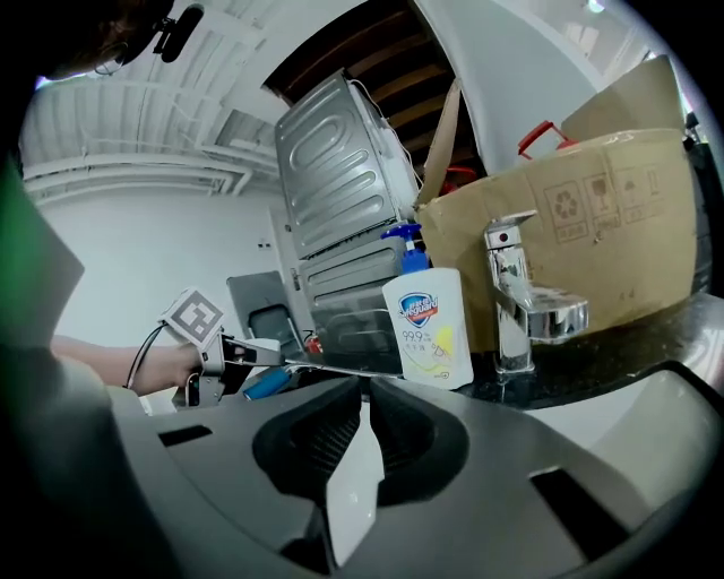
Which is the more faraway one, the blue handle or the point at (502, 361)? The blue handle is further away.
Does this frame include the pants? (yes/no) no
